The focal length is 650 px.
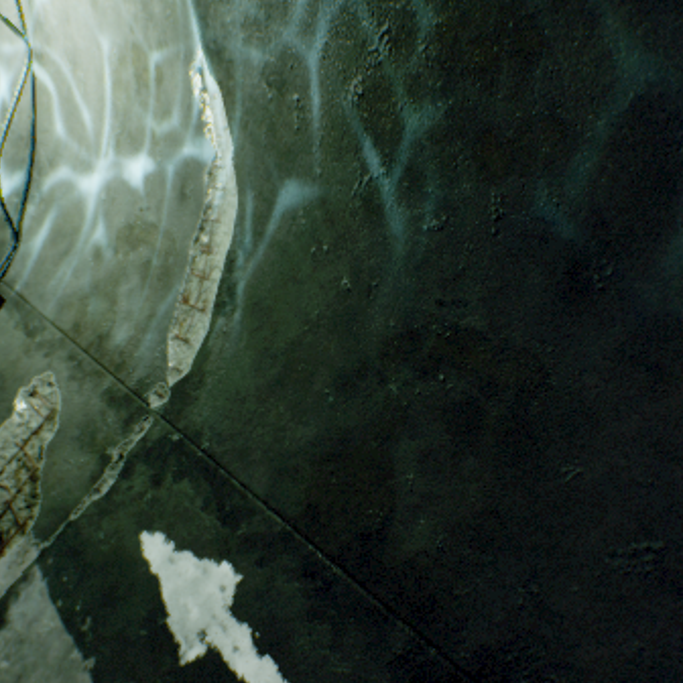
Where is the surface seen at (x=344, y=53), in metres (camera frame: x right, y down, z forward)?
(0.01, -1.02, 2.40)

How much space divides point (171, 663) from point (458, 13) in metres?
2.44

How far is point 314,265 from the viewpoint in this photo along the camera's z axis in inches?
108

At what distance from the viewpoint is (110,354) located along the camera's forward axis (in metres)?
4.02

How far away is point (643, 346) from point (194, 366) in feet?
7.60

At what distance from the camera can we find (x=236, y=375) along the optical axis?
3.07 m

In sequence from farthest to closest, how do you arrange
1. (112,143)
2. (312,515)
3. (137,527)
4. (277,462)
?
(112,143) → (137,527) → (277,462) → (312,515)

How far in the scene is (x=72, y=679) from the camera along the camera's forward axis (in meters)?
2.64

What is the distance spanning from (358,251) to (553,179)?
34.6 inches

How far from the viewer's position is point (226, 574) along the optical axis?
2531mm

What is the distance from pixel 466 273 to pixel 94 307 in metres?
3.00

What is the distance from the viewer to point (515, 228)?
194 cm

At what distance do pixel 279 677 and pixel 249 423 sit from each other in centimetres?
110

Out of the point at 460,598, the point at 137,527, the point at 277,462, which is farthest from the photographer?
the point at 137,527

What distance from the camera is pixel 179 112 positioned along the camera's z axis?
11.7 ft

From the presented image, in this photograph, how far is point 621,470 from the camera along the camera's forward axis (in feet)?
5.41

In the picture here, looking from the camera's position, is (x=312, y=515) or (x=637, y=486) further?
(x=312, y=515)

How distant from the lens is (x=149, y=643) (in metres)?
2.54

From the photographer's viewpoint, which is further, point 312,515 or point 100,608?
point 100,608

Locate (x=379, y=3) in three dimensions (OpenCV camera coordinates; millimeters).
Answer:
(125, -1087, 2187)

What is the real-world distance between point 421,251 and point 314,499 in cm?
100

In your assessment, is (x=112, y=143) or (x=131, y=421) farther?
(x=112, y=143)

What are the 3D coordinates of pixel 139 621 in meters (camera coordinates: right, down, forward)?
(-0.84, 1.17, 2.65)
